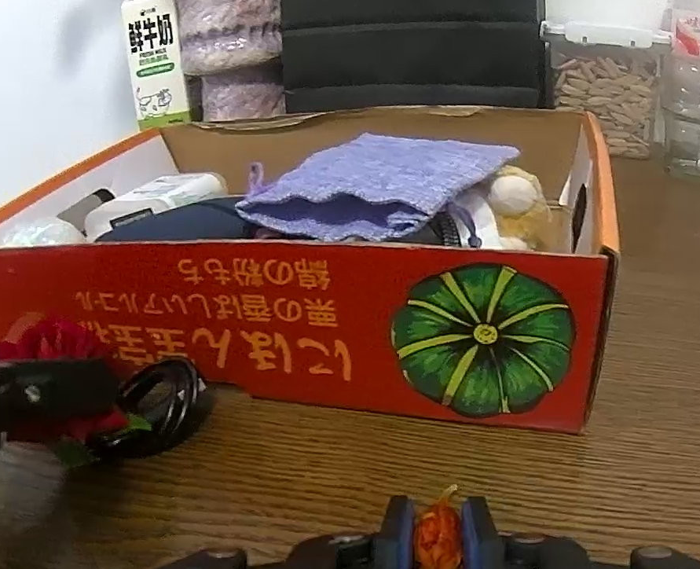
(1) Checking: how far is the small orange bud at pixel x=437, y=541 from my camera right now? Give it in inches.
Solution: Approx. 4.7 inches.
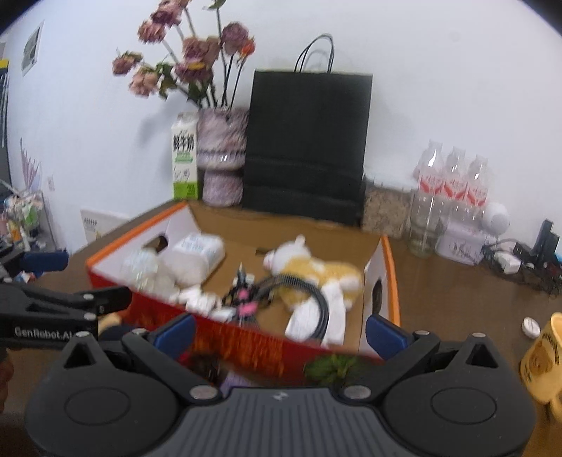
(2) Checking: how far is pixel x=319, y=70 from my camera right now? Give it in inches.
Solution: Approx. 19.7 inches.
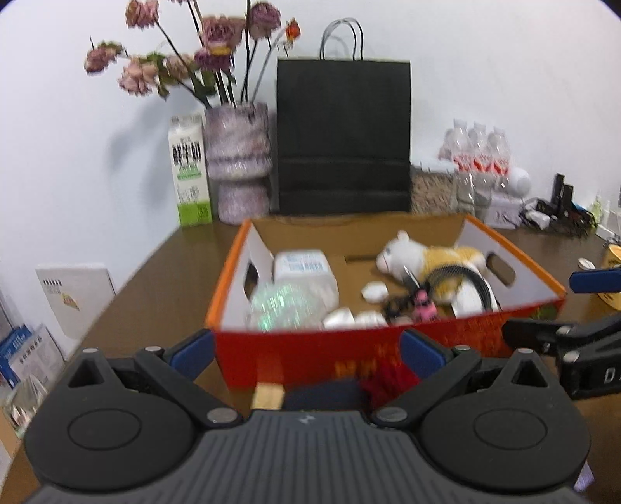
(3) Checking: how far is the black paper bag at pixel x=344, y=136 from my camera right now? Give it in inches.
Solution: Approx. 19.7 inches.
